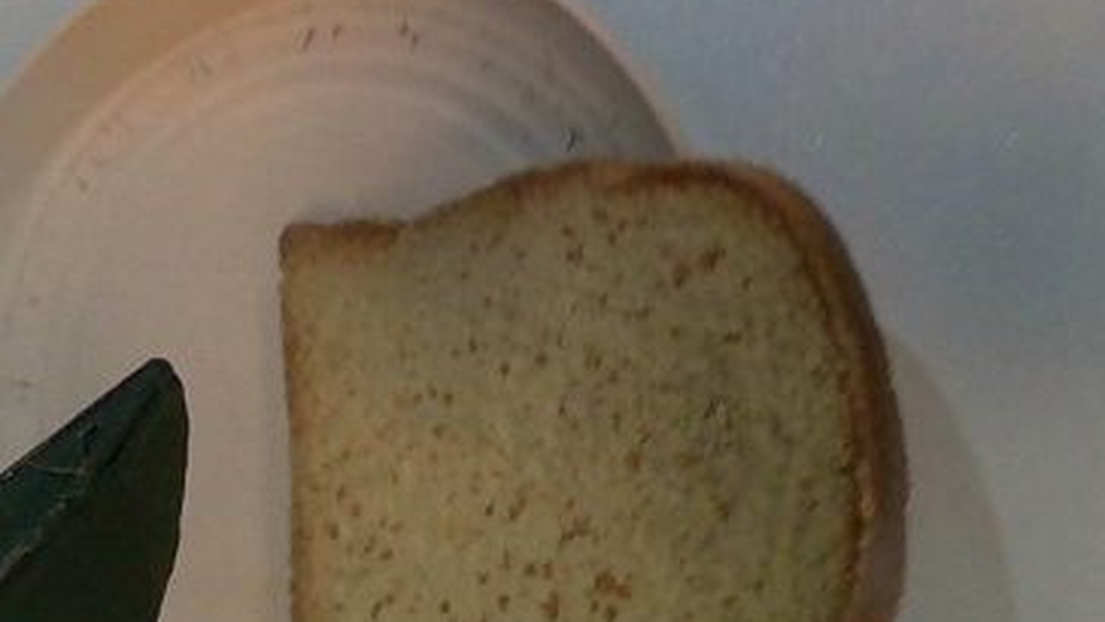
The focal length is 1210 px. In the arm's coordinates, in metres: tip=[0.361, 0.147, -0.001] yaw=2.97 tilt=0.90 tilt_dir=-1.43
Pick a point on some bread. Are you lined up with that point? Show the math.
Bread: pixel (599, 468)
Where the gripper would land, going straight down: (865, 473)
Error right in the image ≈ -0.050 m
Error up in the image ≈ 0.001 m
Image right, in the arm's axes = (cos(yaw), sin(yaw)) = (cos(2.97), sin(2.97)) = (-0.985, 0.171)
Image up, in the arm's axes = (-sin(yaw), cos(yaw)) = (-0.171, -0.985)
Move = error right · image right + error up · image up = -0.050 · (-0.985, 0.171) + 0.001 · (-0.171, -0.985) = (0.049, -0.010) m
New position = tip + move = (0.361, 0.147) + (0.049, -0.010) = (0.410, 0.137) m
Length of the move = √(0.049² + (-0.010)²) = 0.050 m
Lined up (within 0.02 m)? 0.050 ≥ 0.02, so no
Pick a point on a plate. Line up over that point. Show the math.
Plate: pixel (295, 68)
Where the gripper would land, going straight down: (865, 473)
Error right in the image ≈ -0.141 m
Error up in the image ≈ 0.101 m
Image right, in the arm's axes = (cos(yaw), sin(yaw)) = (cos(2.97), sin(2.97)) = (-0.985, 0.171)
Image up, in the arm's axes = (-sin(yaw), cos(yaw)) = (-0.171, -0.985)
Move = error right · image right + error up · image up = -0.141 · (-0.985, 0.171) + 0.101 · (-0.171, -0.985) = (0.122, -0.124) m
New position = tip + move = (0.361, 0.147) + (0.122, -0.124) = (0.483, 0.023) m
Length of the move = √(0.122² + (-0.124)²) = 0.174 m
Lined up before the move (within 0.02 m)? 0.174 ≥ 0.02, so no
